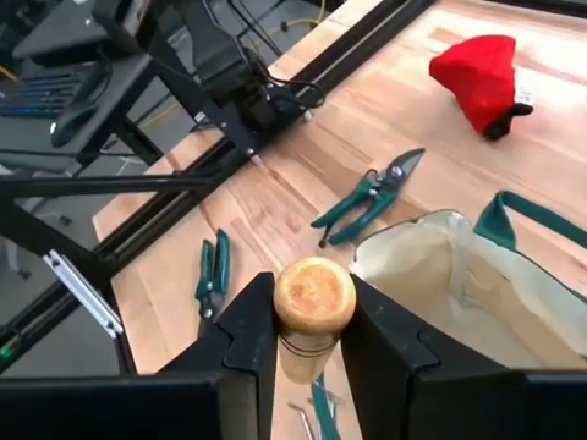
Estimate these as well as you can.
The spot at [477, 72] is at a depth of 18.1 inches.
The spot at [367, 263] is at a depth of 12.2 inches.
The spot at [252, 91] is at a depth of 23.3 inches.
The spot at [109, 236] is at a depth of 26.3 inches.
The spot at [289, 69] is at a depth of 29.3 inches.
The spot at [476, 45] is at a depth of 18.9 inches.
